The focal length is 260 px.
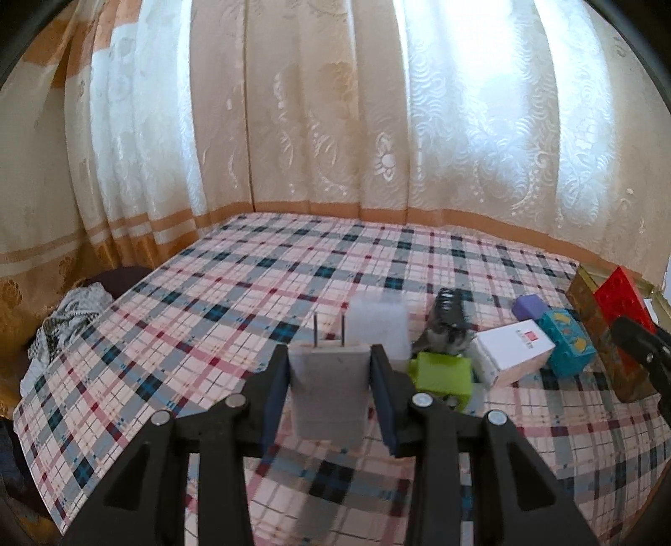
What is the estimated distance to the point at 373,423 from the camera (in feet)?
0.494

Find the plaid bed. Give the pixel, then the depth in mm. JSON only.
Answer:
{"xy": [252, 294], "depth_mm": 277}

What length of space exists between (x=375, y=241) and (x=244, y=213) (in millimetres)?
306

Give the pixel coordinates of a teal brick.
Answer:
(566, 347)

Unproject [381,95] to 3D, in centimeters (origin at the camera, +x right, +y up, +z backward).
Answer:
(8.0, 29.2, -30.5)

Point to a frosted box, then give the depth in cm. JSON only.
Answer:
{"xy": [380, 326], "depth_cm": 19.5}

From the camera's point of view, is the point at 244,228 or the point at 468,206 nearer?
the point at 468,206

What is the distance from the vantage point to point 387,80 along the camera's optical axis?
11.20 inches

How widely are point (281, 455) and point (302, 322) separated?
0.127 m

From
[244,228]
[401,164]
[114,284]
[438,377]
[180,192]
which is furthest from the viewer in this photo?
[114,284]

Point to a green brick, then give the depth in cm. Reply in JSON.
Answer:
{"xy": [443, 372], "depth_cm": 14.6}

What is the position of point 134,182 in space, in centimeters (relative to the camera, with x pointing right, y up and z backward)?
(-55.5, 30.1, -53.3)

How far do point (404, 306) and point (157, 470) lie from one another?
20.4cm

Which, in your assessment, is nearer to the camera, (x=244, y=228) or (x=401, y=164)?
(x=401, y=164)

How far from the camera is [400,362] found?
167 millimetres

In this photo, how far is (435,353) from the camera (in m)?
0.161

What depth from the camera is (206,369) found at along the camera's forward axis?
0.190m

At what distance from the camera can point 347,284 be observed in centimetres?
28.7

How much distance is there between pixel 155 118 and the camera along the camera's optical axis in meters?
0.394

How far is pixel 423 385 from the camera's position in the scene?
140 mm

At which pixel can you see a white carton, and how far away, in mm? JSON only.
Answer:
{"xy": [514, 351], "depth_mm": 156}

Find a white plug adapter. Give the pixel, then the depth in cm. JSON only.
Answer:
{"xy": [329, 389], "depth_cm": 10.7}

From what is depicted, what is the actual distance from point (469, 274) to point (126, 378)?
402 millimetres
